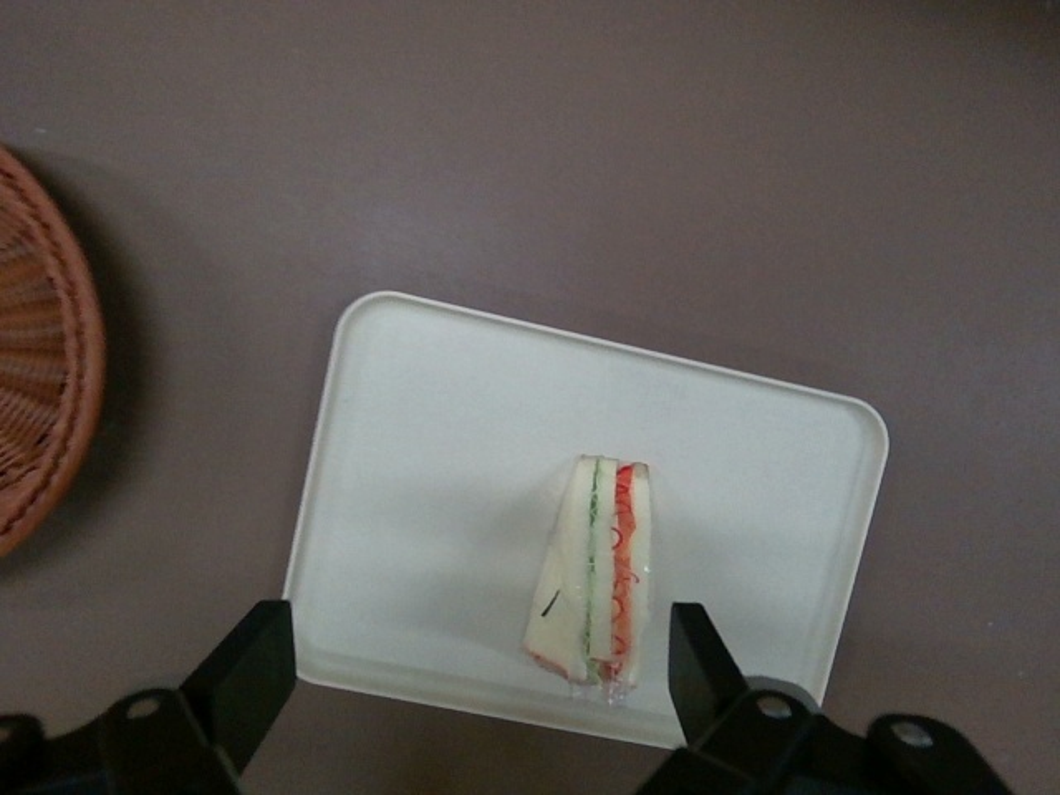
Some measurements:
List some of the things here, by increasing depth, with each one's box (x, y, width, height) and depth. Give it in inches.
1. wrapped sandwich: [523, 455, 130, 247], 14.1 in
2. brown wicker basket: [0, 147, 104, 409], 15.6 in
3. white rectangular tray: [285, 293, 603, 454], 16.8 in

